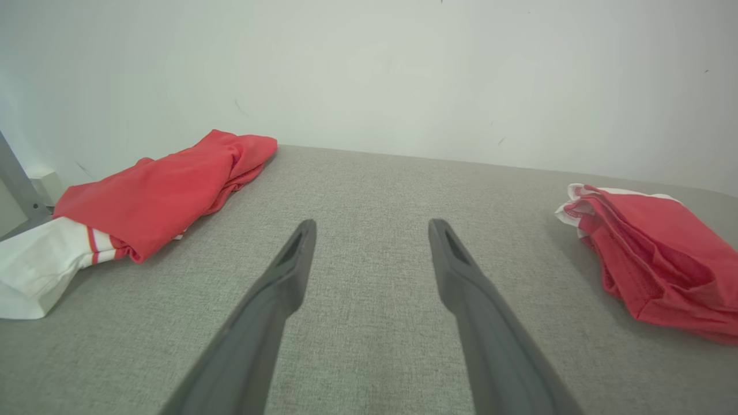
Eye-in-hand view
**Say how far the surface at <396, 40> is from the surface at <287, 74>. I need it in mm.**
approx. 229 mm

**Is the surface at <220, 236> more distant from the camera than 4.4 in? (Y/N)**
Y

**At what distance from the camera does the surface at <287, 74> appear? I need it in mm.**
approx. 564 mm

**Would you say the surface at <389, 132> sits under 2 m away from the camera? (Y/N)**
Y

